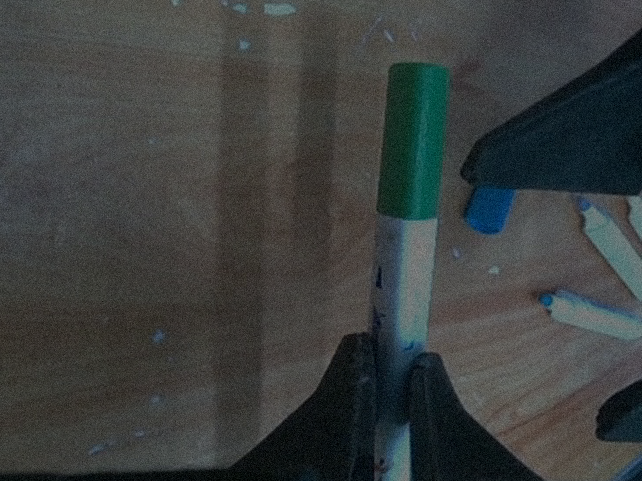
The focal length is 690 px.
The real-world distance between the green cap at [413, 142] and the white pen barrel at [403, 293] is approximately three centimetres.
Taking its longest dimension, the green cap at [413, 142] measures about three centimetres.
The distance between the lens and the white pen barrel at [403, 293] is fourteen centimetres.
